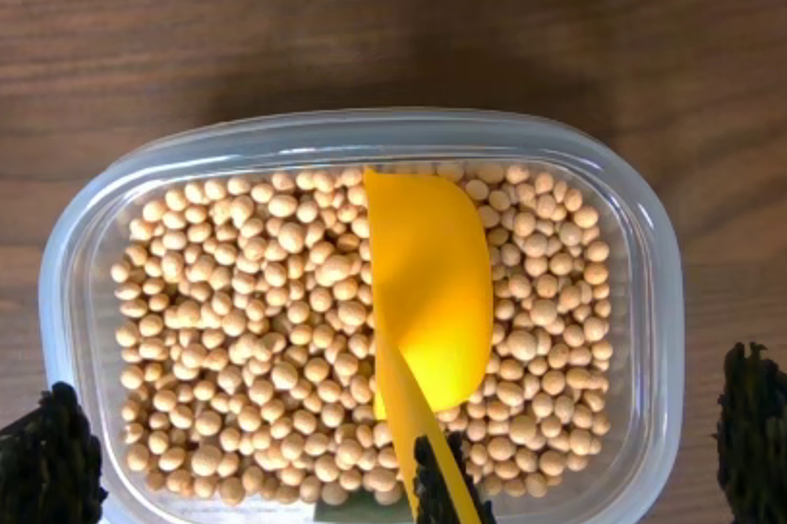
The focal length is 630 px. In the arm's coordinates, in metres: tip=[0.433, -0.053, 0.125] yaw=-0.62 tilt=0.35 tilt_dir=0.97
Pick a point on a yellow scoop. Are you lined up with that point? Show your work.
Yellow scoop: pixel (428, 242)
Where the gripper would land: (388, 352)
Offset right in the image ≈ 0.009 m
Offset up in the image ≈ 0.022 m
Image right, in the arm's axes = (cos(yaw), sin(yaw)) = (cos(-0.62), sin(-0.62)) = (0.814, -0.581)
Image up, in the arm's axes = (-sin(yaw), cos(yaw)) = (0.581, 0.814)
Move = offset right × image right + offset up × image up = 0.009 × (0.814, -0.581) + 0.022 × (0.581, 0.814) = (0.020, 0.013) m
Target = tip + move = (0.433, -0.053) + (0.020, 0.013) = (0.453, -0.040) m
Length of the move = √(0.020² + 0.013²) = 0.024 m
Lined up (within 0.02 m)? 0.024 ≥ 0.02, so no
